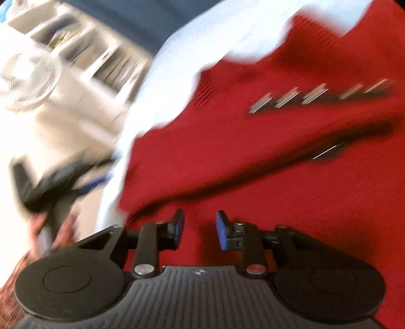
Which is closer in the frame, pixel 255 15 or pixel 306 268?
pixel 306 268

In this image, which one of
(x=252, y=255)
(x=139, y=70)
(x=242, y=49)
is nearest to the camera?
(x=252, y=255)

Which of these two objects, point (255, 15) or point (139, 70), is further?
point (139, 70)

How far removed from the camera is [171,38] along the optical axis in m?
0.982

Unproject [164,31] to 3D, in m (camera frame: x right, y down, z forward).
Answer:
(-0.229, -0.861, 0.931)

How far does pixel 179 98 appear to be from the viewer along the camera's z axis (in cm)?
48.6

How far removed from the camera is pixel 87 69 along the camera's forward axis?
0.747m

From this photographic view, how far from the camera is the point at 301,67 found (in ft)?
0.677

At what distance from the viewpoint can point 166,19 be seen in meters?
0.859

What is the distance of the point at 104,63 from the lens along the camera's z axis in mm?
838

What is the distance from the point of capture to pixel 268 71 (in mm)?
246

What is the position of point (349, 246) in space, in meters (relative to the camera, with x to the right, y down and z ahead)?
(0.123, 0.063, 0.112)

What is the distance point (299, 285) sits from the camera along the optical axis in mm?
45

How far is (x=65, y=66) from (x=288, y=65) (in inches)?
32.88

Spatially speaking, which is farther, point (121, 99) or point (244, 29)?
point (121, 99)

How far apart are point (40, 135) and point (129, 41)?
2.621 feet

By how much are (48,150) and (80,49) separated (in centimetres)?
59.9

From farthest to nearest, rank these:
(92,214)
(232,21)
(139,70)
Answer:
1. (139,70)
2. (92,214)
3. (232,21)

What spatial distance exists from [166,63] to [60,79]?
50.0 cm

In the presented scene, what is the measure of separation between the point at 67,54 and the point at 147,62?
1.918 ft

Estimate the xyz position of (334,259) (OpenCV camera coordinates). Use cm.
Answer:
(5.1, 3.4, 5.4)

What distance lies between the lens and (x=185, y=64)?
0.615 meters

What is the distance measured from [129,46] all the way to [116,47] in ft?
0.342
